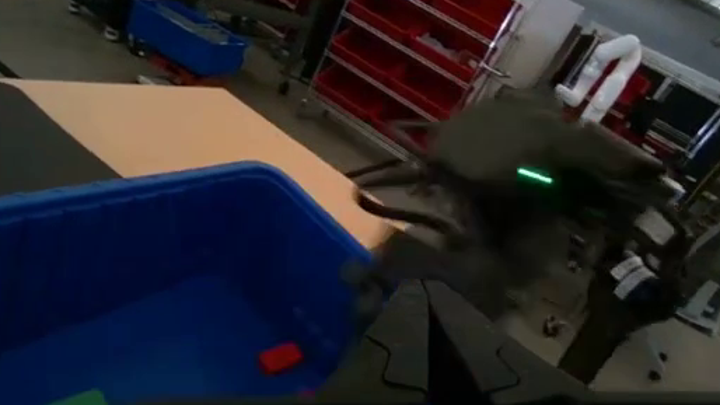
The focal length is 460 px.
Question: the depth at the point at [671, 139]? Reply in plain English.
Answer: From the lens, the point at [671, 139] is about 362 cm away.

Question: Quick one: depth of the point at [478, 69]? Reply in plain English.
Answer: The point at [478, 69] is at a depth of 334 cm.

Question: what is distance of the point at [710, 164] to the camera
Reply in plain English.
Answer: The distance from the camera to the point at [710, 164] is 362 cm.

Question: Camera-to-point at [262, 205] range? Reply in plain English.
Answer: The distance from the camera to the point at [262, 205] is 63 cm.

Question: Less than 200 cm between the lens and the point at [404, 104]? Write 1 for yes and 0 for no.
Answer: 0

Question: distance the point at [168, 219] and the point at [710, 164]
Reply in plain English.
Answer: The distance separating the point at [168, 219] and the point at [710, 164] is roughly 443 cm.

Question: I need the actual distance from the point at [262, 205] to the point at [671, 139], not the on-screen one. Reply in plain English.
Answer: A straight line from the point at [262, 205] to the point at [671, 139] would be 408 cm long.

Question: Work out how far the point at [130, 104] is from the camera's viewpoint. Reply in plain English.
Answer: The estimated depth of the point at [130, 104] from the camera is 104 cm.

